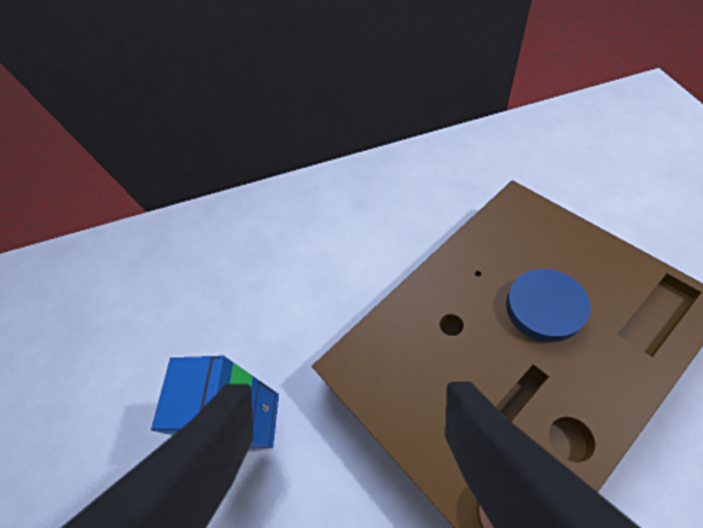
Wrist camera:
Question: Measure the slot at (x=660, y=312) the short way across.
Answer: 0.8 inches

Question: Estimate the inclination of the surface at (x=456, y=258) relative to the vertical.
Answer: 90 deg

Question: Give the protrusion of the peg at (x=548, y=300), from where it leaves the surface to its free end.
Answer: 0.4 inches

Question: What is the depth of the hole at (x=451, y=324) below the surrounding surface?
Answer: 0.6 inches

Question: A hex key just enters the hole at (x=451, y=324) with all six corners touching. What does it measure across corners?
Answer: 0.6 inches

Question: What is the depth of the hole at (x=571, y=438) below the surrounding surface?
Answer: 0.5 inches

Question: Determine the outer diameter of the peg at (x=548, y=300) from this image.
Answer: 1.8 inches

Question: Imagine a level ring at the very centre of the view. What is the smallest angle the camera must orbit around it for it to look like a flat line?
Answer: 57 deg

